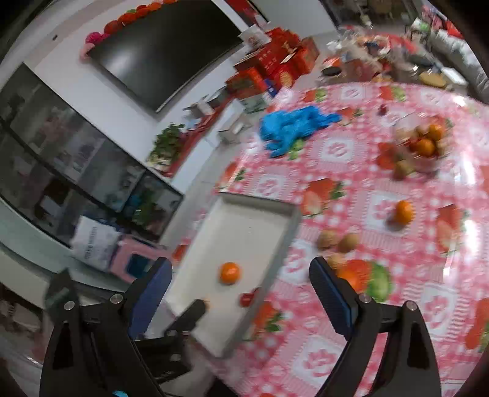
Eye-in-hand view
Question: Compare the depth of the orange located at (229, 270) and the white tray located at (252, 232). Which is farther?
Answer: the white tray

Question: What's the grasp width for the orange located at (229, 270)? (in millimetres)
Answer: about 35 mm

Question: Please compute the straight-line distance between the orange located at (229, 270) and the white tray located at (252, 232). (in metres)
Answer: about 0.090 m

